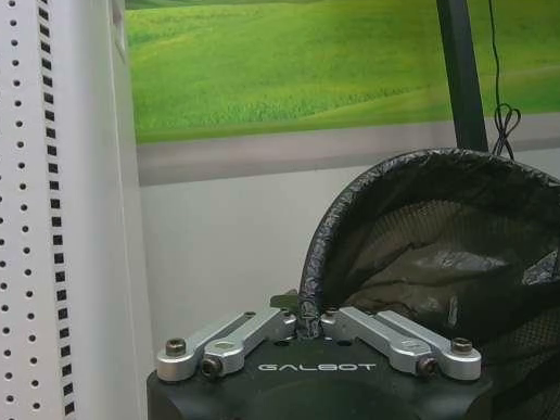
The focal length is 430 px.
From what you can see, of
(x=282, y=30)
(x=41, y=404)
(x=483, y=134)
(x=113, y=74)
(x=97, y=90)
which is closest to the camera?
(x=41, y=404)

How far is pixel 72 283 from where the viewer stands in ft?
1.067

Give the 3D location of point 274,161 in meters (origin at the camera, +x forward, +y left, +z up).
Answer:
(0.859, 0.011, 0.097)

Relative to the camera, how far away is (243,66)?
86.6 cm

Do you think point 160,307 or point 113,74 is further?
point 160,307

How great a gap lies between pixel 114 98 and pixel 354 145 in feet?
1.776

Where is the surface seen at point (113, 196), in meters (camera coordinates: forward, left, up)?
(0.406, 0.158, 0.012)

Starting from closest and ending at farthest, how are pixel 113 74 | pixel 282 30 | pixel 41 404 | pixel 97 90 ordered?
1. pixel 41 404
2. pixel 97 90
3. pixel 113 74
4. pixel 282 30

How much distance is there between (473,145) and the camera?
0.789 m

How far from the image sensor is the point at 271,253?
2.765ft

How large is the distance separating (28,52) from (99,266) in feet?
0.574

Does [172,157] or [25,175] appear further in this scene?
[172,157]

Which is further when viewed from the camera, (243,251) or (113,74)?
(243,251)

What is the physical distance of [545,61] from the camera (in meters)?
0.982

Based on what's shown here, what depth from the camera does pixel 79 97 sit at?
349 millimetres

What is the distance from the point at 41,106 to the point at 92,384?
0.705 ft

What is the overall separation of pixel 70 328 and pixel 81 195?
3.99 inches

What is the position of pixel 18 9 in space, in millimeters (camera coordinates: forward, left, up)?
(329, 203, 156)

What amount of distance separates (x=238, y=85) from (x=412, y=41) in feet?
1.316

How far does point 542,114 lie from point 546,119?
1.6 centimetres

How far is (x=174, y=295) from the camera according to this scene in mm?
806

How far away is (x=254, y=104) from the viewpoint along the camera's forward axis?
2.831ft

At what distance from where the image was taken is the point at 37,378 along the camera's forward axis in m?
0.307
